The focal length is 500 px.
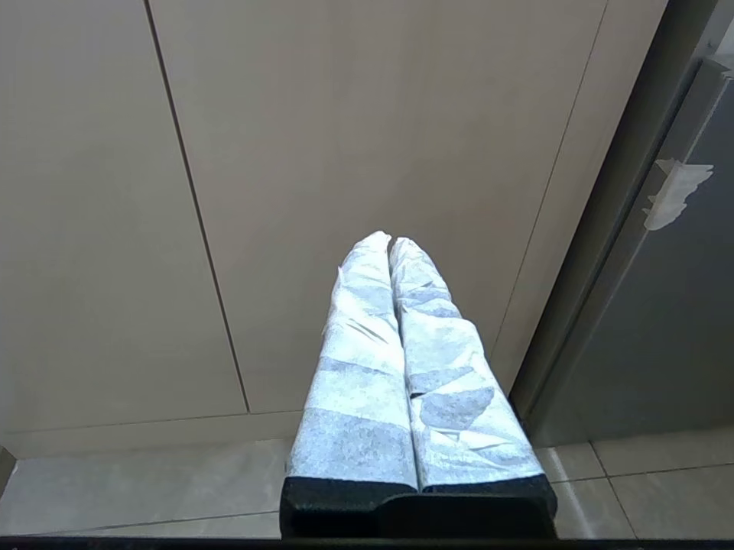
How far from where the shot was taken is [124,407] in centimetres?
91.9

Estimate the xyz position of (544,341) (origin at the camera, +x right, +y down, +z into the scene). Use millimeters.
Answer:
(323, 121, 924)

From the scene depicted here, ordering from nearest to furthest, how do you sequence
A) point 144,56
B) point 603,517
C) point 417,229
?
point 144,56
point 417,229
point 603,517

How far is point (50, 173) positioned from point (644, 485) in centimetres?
117.7

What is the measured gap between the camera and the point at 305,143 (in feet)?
1.91

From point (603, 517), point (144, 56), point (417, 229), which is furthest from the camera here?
point (603, 517)

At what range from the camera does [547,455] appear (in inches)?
41.96

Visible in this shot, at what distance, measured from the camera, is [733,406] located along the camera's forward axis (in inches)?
41.84

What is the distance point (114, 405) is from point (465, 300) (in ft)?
2.22

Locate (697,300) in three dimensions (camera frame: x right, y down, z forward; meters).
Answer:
(0.498, 0.039, 0.769)

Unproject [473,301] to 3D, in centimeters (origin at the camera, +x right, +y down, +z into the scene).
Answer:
(17.6, 4.4, 83.9)

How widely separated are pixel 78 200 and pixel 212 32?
0.896ft

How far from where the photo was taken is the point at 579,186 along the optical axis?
699mm

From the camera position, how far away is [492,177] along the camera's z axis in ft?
2.19

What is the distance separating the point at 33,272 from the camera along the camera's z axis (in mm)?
658

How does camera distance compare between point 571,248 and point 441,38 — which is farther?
point 571,248

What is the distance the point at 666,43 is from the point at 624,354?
1.607ft

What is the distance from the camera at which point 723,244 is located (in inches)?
26.85

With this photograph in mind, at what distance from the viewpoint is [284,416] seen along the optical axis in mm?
1016

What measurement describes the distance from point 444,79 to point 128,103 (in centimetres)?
34.4

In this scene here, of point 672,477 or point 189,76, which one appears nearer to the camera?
point 189,76

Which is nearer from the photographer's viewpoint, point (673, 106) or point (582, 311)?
point (673, 106)

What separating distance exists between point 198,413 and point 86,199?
52.9cm
